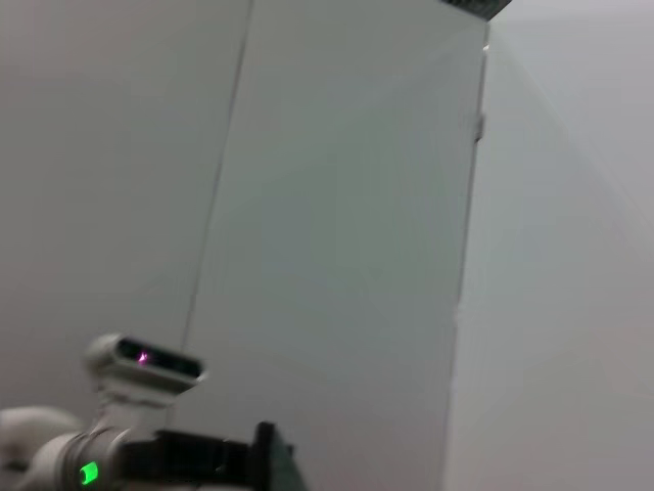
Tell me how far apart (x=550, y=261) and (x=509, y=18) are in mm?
395

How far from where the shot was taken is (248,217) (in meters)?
0.823

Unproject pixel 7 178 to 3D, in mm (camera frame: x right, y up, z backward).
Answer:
(-375, 79, -719)

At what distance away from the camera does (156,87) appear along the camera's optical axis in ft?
2.590

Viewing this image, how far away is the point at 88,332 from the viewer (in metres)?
0.737

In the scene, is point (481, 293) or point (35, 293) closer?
point (35, 293)

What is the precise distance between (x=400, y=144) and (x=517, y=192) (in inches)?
7.22

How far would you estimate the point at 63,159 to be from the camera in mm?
743

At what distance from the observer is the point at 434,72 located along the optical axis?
0.946 metres

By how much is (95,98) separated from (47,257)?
200 mm

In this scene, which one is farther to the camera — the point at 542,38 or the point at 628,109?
the point at 542,38

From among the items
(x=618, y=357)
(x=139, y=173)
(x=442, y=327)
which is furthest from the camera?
(x=442, y=327)

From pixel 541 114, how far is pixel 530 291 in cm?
23.8

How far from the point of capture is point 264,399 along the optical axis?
81.1 centimetres

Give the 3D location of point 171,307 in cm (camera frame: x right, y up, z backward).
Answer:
(-20.4, -7.6, -77.6)

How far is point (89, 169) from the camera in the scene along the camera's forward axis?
753 mm

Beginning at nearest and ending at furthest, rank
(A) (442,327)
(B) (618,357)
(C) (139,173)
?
(B) (618,357)
(C) (139,173)
(A) (442,327)

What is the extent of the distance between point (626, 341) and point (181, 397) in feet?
1.702

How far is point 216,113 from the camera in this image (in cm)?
81.6

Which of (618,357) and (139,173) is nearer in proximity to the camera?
(618,357)

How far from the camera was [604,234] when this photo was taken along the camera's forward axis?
708mm

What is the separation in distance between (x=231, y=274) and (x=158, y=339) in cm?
12.0

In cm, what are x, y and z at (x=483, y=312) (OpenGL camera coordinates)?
(21.3, -9.3, -88.3)
